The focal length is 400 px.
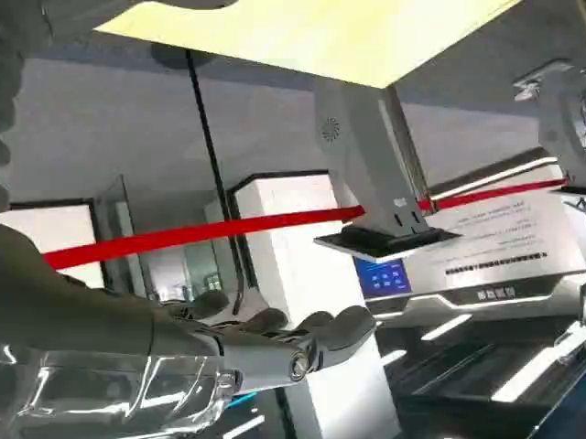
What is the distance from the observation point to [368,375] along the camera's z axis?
3855mm

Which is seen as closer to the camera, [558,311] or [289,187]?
[289,187]

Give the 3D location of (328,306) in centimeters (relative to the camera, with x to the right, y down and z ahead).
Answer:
(33.2, 84.0, 381.8)

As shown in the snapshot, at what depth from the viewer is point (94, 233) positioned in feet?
10.557

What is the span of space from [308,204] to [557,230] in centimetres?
498.5

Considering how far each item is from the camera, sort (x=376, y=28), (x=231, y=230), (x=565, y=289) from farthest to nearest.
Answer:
(x=565, y=289), (x=231, y=230), (x=376, y=28)

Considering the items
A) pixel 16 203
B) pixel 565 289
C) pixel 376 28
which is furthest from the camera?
pixel 565 289

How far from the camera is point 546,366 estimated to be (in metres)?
4.100

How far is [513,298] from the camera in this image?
7209 mm

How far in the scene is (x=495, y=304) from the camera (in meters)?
7.435

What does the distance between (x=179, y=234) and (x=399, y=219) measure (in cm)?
75.9

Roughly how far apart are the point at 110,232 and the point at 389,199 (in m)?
2.658

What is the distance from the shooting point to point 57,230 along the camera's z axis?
119.83 inches

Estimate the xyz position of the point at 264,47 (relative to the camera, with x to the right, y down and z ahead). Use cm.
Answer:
(-3.5, -20.5, 47.0)

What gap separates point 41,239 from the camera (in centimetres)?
297.0

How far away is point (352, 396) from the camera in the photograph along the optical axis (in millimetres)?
3667

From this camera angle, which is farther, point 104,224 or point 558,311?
point 558,311

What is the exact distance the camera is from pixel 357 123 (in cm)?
147.2

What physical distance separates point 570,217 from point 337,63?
24.171 feet

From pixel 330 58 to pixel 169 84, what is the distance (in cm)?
160.9

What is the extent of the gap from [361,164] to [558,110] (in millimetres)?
2354

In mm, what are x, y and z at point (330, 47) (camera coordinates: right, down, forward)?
(46, -219, 504)

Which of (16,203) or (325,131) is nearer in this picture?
(325,131)
